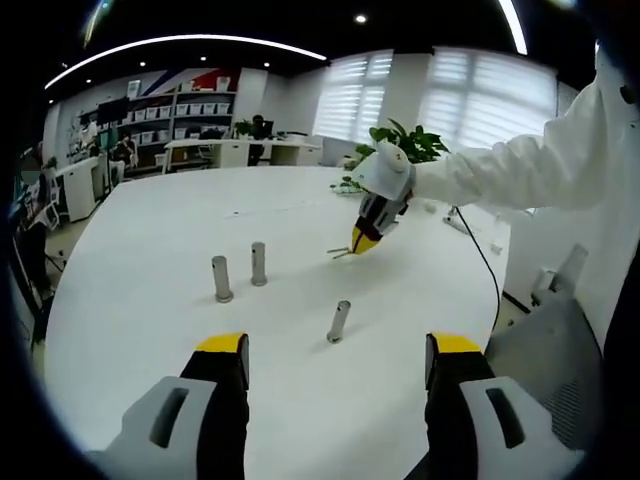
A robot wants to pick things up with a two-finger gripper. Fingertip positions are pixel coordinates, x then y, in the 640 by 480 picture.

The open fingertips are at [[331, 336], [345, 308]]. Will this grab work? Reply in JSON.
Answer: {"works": true}

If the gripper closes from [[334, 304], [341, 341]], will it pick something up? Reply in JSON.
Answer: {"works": true}

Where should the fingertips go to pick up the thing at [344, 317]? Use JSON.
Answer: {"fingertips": [[320, 327], [354, 315]]}

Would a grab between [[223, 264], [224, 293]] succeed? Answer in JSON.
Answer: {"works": true}

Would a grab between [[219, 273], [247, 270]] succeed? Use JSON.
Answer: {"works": false, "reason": "finger_hits_object"}

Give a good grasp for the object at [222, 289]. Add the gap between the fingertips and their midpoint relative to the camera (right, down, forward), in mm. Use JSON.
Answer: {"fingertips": [[207, 280], [235, 276]], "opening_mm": 40, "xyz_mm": [-147, 46, 248]}

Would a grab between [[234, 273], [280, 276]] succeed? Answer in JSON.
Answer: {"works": false, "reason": "misses"}

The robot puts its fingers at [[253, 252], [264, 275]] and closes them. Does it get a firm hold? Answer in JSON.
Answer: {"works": true}

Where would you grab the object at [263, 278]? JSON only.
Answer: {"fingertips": [[247, 263], [269, 264]]}

